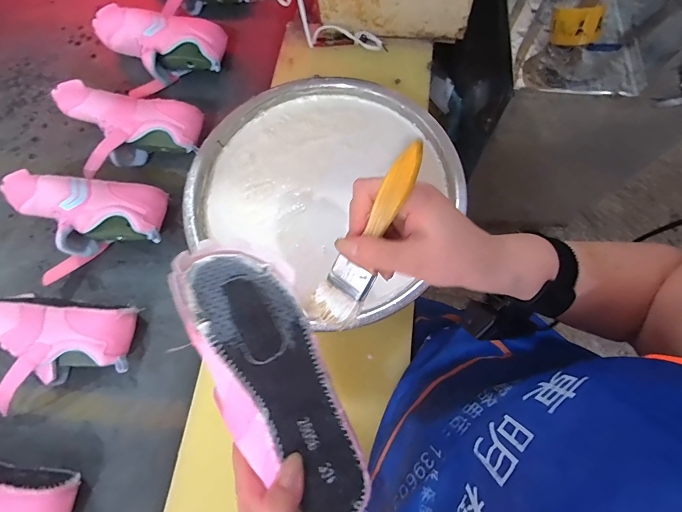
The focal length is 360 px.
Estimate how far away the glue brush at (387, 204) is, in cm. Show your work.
Edges: (422, 144), (316, 319)
Physical size across the view ≈ 15.1 cm
Size in the image = √((422 − 316)² + (319 − 144)²) = 205 px
Distance = focal length × physical size ÷ size in the image = 360 × 15.1 ÷ 205 = 26.5 cm
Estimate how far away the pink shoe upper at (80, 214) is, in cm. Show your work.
Edges: (3, 196), (169, 196)
Physical size across the view ≈ 24.6 cm
Size in the image = 169 − 3 = 166 px
Distance = focal length × physical size ÷ size in the image = 360 × 24.6 ÷ 166 = 53.3 cm
